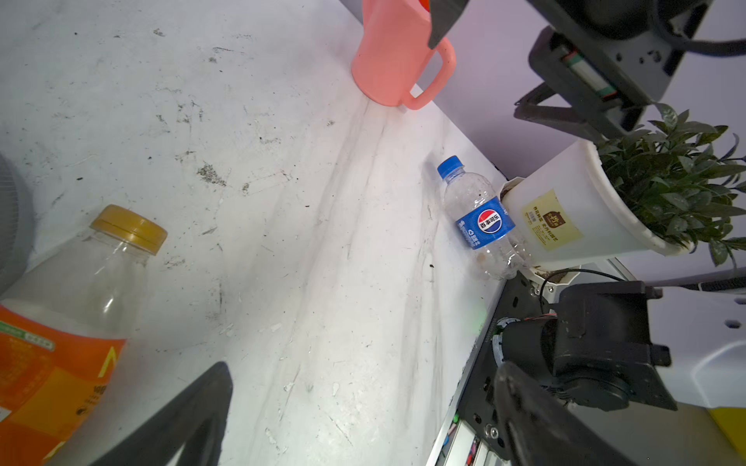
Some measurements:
> With x increasing rightward, is the step dx from the potted plant at (585,210) to the image centre positive?
no
> Sweeping across the image from its right edge, which of the potted plant at (585,210) or the orange-labelled bottle at (60,322) would the gripper draw level with first?
the potted plant
> Would swinging the camera left bring the orange-labelled bottle at (60,322) closer to the middle of the image?
yes
> If the potted plant at (585,210) were picked up and set down right beside the orange-labelled bottle at (60,322), would it have moved mostly toward the camera or away from the camera?
toward the camera
> If the orange-labelled bottle at (60,322) were perfectly sharp in this shot, would any blur on the potted plant at (585,210) come from it being behind the focus or in front of the focus?
behind the focus
